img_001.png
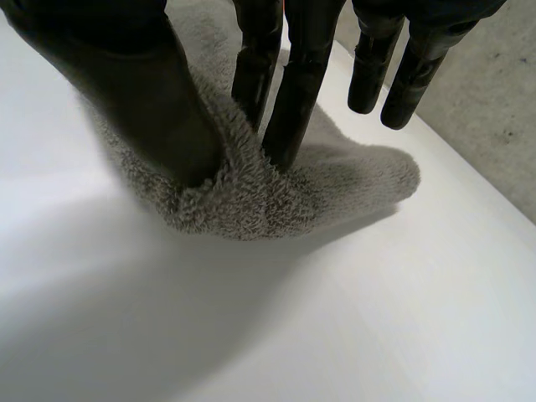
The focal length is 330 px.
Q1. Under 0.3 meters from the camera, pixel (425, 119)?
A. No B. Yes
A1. A

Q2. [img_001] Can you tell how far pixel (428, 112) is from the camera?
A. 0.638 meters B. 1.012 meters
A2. A

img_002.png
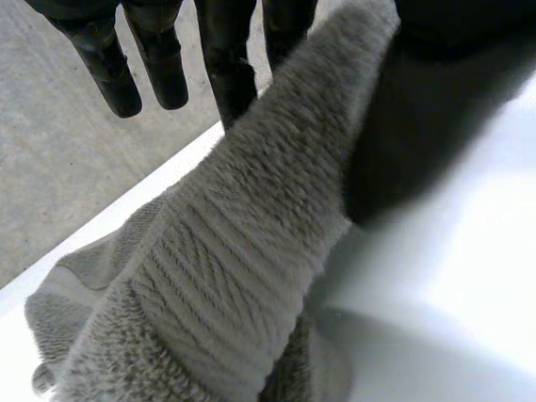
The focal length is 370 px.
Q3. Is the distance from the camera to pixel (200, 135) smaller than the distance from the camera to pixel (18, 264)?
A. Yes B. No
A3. B

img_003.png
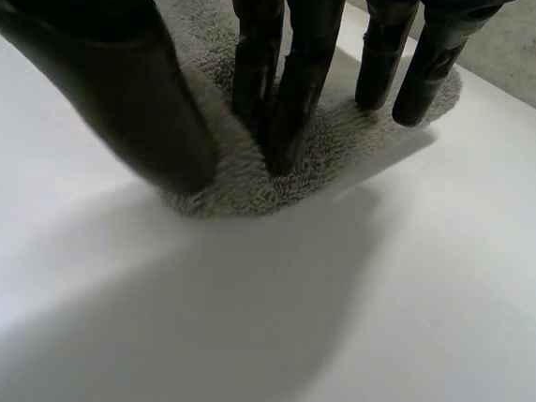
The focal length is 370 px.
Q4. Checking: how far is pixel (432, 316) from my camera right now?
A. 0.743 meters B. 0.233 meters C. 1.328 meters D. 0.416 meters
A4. B

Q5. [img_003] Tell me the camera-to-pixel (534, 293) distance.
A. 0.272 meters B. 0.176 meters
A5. A

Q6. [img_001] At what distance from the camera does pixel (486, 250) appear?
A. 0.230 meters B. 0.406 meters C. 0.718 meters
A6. B

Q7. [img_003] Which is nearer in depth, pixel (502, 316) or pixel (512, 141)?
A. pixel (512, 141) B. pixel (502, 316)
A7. B

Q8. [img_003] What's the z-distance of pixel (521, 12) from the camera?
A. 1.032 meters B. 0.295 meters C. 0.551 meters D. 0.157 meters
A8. C

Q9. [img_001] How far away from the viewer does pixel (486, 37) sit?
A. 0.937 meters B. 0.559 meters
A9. B

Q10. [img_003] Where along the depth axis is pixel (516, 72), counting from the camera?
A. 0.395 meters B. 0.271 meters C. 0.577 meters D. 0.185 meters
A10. C

